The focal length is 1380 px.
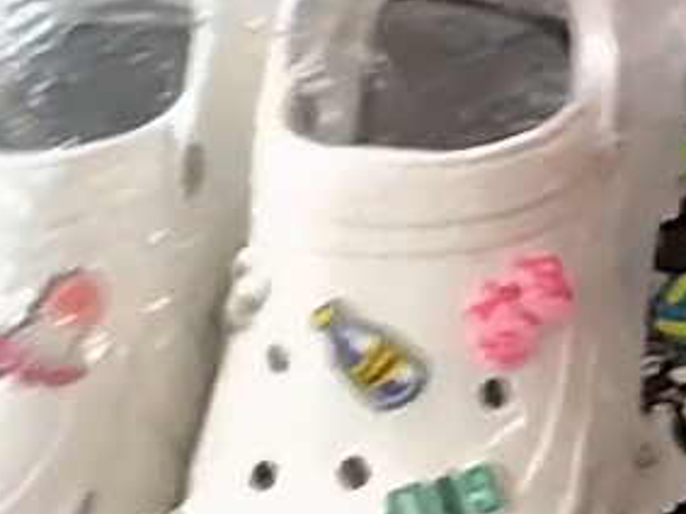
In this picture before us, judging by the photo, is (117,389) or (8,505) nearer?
(8,505)

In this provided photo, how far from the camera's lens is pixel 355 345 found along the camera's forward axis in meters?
0.313

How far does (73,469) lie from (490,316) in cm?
10.8

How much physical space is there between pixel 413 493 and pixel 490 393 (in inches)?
1.17

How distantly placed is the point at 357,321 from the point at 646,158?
13.0 cm

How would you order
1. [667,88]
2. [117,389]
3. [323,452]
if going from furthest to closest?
[667,88]
[117,389]
[323,452]

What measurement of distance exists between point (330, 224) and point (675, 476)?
0.143 metres

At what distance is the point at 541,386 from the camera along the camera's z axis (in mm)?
321

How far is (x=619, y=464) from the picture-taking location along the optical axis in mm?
345

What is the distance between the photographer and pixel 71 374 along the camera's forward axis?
0.339 m

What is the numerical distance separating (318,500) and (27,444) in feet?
0.236

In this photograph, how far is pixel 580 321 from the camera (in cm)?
33.1

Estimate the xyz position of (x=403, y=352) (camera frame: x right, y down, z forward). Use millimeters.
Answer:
(14, 22, 315)

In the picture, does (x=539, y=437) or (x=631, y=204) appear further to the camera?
(x=631, y=204)

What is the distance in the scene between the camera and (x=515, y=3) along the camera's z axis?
340 mm

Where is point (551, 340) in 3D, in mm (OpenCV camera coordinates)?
(49, 20, 322)

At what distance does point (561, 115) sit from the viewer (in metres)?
0.334

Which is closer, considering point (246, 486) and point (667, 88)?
point (246, 486)

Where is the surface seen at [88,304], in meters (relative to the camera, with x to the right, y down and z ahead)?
(-0.063, 0.012, 0.346)

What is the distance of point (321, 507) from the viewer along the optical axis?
0.313 metres

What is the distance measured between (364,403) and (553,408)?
45 mm

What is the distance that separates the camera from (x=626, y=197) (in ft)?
1.242

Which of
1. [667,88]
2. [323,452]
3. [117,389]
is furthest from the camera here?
[667,88]
